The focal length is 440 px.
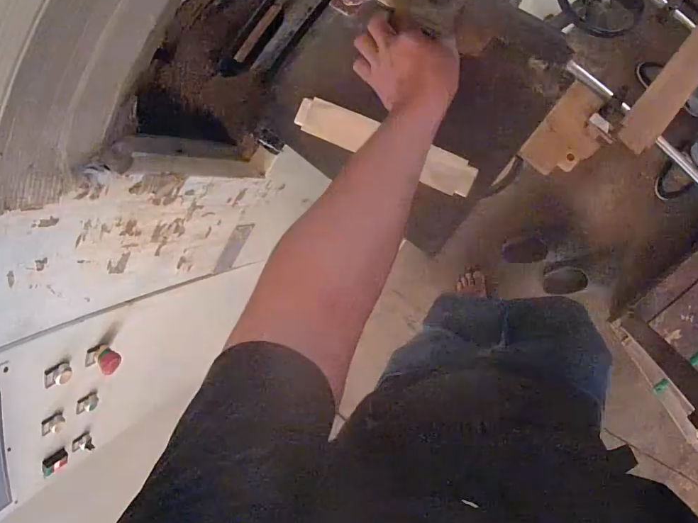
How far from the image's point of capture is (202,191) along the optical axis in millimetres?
558

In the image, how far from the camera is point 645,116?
0.388 metres

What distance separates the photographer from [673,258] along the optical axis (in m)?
1.037

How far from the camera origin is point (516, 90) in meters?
0.461

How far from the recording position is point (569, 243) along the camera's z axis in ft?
3.839

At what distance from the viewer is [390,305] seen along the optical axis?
135.7cm

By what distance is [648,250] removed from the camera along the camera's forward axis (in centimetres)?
106.8

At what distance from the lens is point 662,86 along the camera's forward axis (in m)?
0.373

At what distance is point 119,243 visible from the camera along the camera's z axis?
0.454m

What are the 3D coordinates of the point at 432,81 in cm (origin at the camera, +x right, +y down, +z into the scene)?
(8.2, -19.3, 43.1)

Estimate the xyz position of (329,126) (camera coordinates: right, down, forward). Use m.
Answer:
(-0.029, -0.168, 0.533)

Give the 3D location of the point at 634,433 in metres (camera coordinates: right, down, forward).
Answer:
(1.002, 0.649, 1.246)
